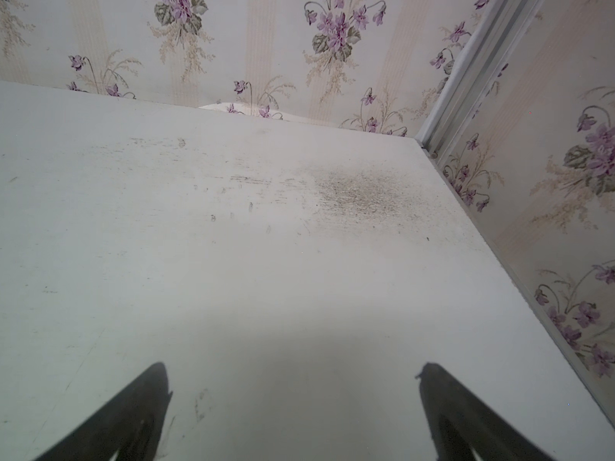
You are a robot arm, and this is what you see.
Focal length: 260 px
**nearer the camera? the surface at (x=275, y=261) or the surface at (x=236, y=44)**
The surface at (x=275, y=261).

**nearer the camera? the surface at (x=63, y=412) or the surface at (x=411, y=75)**
The surface at (x=63, y=412).

**Let me know the depth of the surface at (x=509, y=395). Answer in cm. A rough figure will do.**
Roughly 19cm.

**Say the depth of the surface at (x=226, y=224). Answer in cm. A rough figure will do.**
Looks like 24cm.

**Judge whether the surface at (x=79, y=265) lies more than 30cm away from the camera.**
nope

**What is the Euclidean distance between the surface at (x=79, y=265) and the surface at (x=226, y=224) in cm? A rough figure will do.**
roughly 11cm

